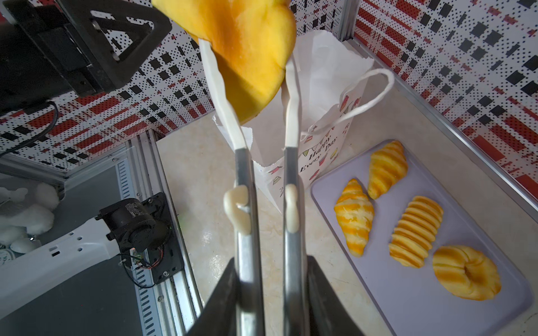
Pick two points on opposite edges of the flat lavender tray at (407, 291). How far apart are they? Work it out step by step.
Actual size ≈ 27.1 cm
Edges: (362, 282), (471, 217)
Size in pixels = √((471 - 362)² + (282 - 217)²) = 127 px
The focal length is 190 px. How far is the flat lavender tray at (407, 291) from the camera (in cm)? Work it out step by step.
Depth = focal length · actual size / size in pixels = 190 · 27.1 / 127 = 40.5 cm
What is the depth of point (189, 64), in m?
0.511
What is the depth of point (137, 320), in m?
0.416
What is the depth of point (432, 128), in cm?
49.7
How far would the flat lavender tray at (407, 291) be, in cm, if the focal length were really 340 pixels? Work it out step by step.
Depth = focal length · actual size / size in pixels = 340 · 27.1 / 127 = 72.6 cm
